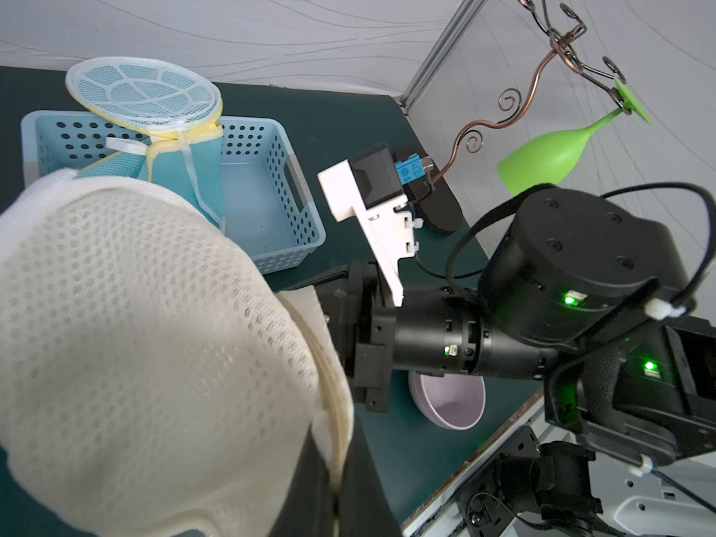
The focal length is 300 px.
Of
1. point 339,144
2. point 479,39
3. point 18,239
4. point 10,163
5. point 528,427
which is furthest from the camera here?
point 479,39

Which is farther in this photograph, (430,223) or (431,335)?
(430,223)

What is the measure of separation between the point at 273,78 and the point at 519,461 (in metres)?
0.761

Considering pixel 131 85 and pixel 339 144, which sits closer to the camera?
pixel 131 85

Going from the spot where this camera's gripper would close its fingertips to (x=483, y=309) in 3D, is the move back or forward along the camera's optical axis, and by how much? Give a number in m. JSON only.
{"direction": "forward", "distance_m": 0.086}

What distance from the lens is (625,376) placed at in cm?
16.8

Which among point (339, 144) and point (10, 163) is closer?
point (10, 163)

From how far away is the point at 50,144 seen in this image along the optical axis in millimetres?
312

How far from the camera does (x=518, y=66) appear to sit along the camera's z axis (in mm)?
622

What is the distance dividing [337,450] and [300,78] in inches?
28.05

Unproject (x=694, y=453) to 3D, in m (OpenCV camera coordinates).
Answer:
(0.166, 0.086, 0.166)

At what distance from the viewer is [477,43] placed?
2.199 feet

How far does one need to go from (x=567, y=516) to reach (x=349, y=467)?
46.3cm

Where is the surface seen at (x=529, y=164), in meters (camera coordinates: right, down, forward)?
(0.260, -0.150, 0.479)

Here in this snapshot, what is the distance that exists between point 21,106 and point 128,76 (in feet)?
0.480

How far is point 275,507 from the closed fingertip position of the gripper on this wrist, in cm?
3.4

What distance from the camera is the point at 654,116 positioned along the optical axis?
49.9 cm

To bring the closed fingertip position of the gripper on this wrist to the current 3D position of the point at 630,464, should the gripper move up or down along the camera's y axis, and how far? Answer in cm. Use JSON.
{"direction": "down", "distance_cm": 4.7}

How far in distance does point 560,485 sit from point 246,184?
0.568 meters

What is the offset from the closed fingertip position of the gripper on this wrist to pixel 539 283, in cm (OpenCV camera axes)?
(8.8, -4.2, 4.6)

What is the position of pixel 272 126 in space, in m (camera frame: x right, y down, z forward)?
(-0.132, -0.203, 0.447)

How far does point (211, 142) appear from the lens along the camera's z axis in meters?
0.377

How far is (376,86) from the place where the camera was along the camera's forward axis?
75.3 cm

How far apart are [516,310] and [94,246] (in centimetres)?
18.7

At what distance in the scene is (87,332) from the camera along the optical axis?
0.329 feet

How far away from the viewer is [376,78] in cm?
73.0

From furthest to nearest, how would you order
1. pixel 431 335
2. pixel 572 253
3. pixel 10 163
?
pixel 10 163, pixel 431 335, pixel 572 253
